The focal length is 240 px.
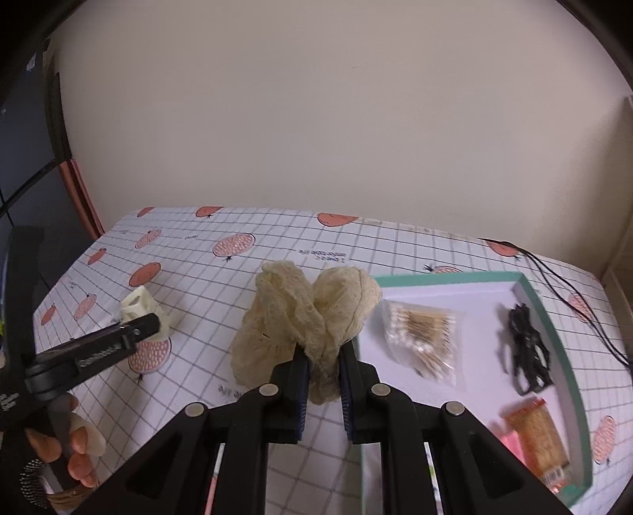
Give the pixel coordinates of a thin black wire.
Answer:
(574, 301)

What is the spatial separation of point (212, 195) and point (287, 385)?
55.0 cm

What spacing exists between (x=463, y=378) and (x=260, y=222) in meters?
0.380

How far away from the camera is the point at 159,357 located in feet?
0.744

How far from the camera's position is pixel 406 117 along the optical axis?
0.294 meters

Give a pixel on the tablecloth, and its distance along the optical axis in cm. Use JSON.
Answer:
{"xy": [222, 293], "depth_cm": 29.4}

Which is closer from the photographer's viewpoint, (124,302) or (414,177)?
(124,302)

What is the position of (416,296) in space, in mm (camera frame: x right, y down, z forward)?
(106, 18, 255)

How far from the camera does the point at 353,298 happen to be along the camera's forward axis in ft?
0.368

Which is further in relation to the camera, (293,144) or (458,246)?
(293,144)

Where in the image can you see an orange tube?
(540, 440)

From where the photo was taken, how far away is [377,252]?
326 millimetres

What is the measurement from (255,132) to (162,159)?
0.340 metres

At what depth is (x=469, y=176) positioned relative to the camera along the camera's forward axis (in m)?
0.313

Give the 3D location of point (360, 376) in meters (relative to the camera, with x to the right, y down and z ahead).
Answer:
(0.015, 0.036, 0.085)

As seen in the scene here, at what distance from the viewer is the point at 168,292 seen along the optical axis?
0.304 m

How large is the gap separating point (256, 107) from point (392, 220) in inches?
12.95

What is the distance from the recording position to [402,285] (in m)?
0.252

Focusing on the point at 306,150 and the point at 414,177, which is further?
the point at 306,150

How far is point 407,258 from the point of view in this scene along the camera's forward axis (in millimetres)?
313

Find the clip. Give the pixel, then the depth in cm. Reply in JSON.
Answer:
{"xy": [139, 307], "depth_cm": 17.2}
